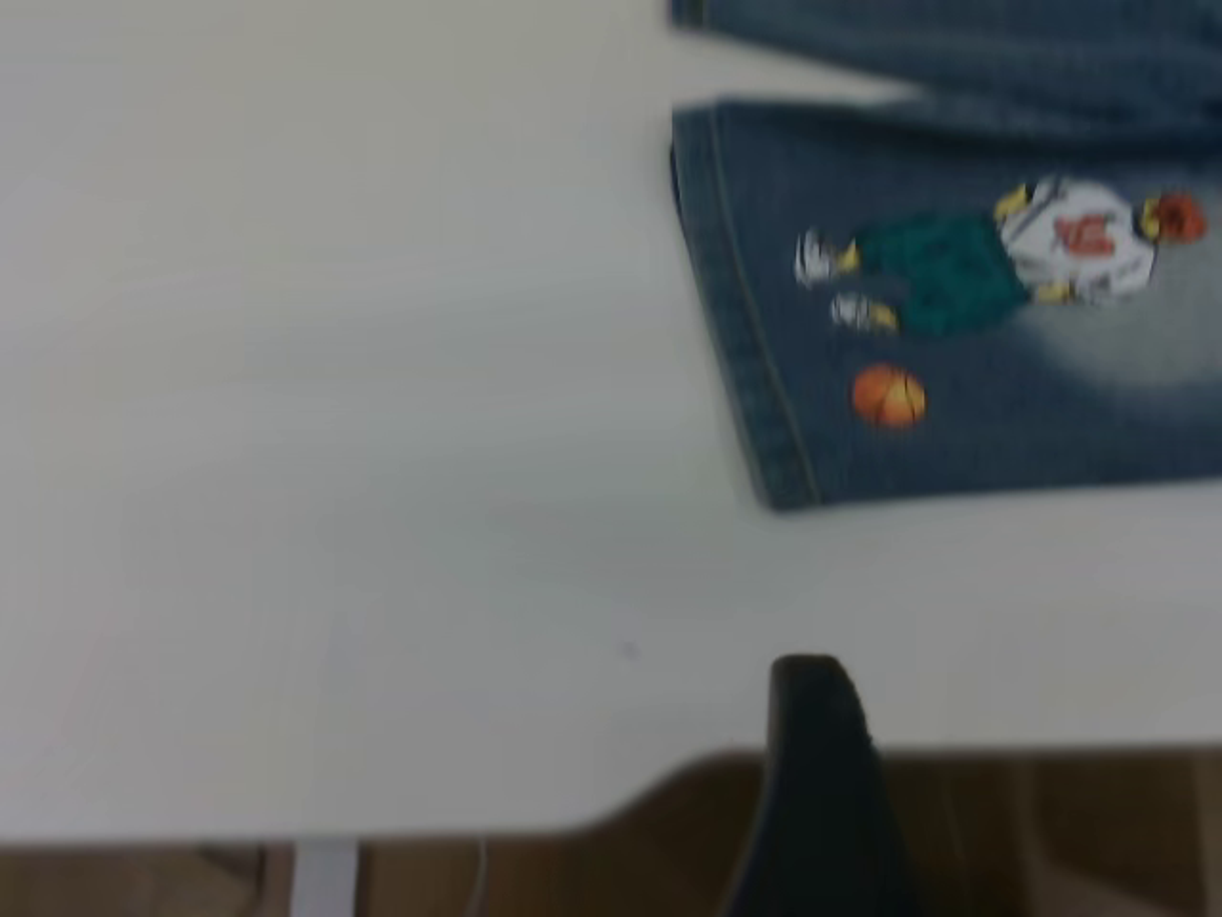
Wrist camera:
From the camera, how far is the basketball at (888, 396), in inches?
Somewhere near 15.7 in.

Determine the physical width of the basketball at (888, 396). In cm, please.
Best guess: 2.4 cm.

